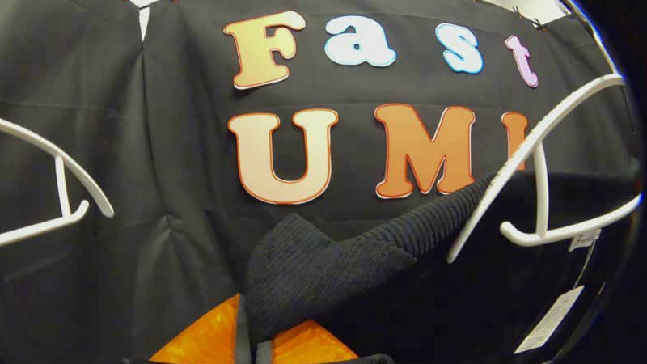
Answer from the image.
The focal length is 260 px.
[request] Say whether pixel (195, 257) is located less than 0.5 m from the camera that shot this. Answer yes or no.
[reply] No
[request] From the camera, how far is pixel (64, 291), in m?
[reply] Close to 0.275 m.
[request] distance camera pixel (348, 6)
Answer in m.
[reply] 0.721 m or so.
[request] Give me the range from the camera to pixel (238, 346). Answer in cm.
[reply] About 7.8 cm.
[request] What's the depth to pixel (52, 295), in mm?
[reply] 240 mm or so.
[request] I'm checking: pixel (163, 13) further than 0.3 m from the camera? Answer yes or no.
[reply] Yes
